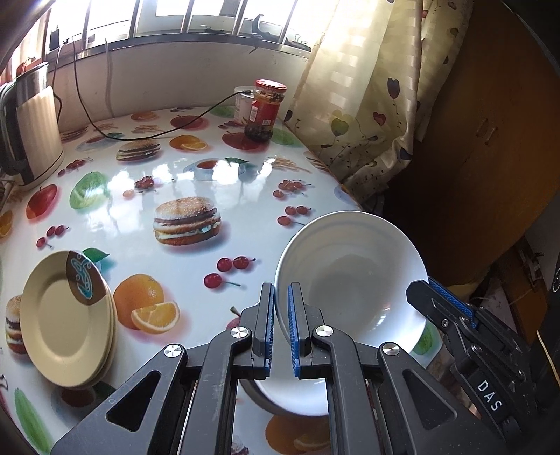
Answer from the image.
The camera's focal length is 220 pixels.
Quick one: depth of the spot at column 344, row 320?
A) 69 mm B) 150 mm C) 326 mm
B
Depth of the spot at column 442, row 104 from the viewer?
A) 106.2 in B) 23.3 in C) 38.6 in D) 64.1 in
B
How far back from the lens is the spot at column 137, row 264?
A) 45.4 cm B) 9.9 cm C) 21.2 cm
C
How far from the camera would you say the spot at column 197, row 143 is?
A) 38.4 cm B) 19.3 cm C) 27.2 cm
A
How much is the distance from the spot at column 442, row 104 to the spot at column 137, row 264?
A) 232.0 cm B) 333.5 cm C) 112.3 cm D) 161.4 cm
C
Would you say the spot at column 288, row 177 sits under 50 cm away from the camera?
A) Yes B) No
A
